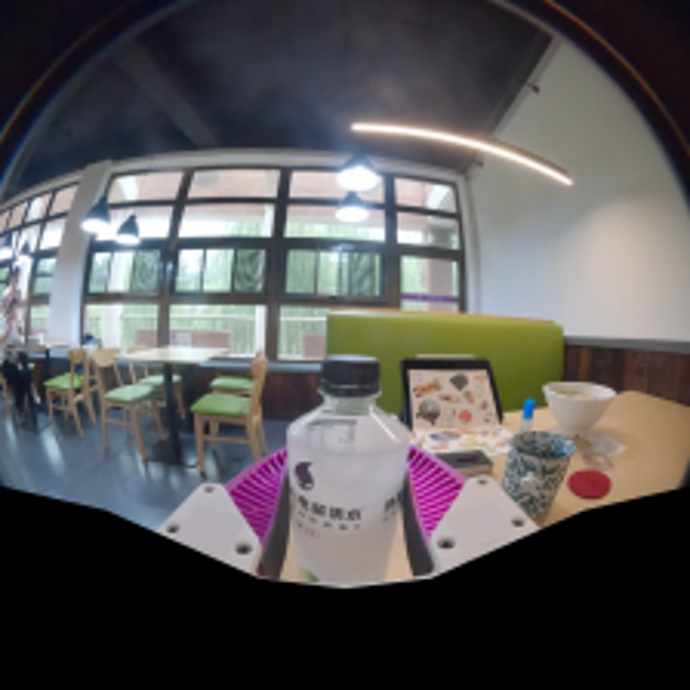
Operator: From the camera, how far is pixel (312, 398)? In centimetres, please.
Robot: 287.1cm from the camera.
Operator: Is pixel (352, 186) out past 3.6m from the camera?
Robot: Nope
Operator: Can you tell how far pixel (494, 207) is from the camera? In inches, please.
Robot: Roughly 90.8in.
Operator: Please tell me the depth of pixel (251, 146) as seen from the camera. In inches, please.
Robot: 97.0in.
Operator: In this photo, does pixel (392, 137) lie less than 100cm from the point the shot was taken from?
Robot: Nope
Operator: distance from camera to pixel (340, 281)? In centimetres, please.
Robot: It's roughly 305.8cm from the lens.
